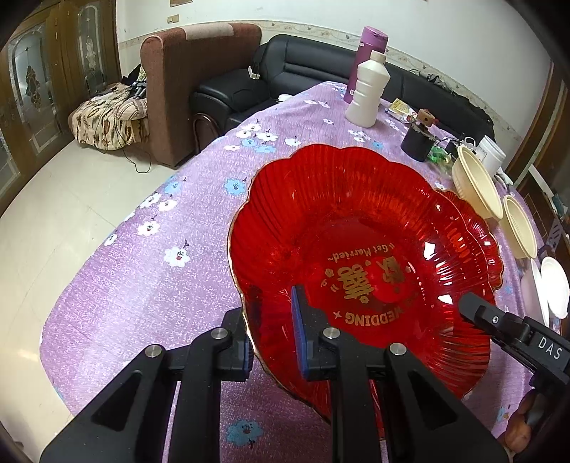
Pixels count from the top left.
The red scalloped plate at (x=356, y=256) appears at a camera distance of 16.0 centimetres.
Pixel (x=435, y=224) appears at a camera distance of 16.4 centimetres.
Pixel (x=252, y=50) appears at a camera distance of 122.5 centimetres.
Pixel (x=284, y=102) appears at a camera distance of 37.7 centimetres.
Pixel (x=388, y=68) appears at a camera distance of 98.9 centimetres.
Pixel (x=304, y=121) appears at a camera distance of 31.8 centimetres.
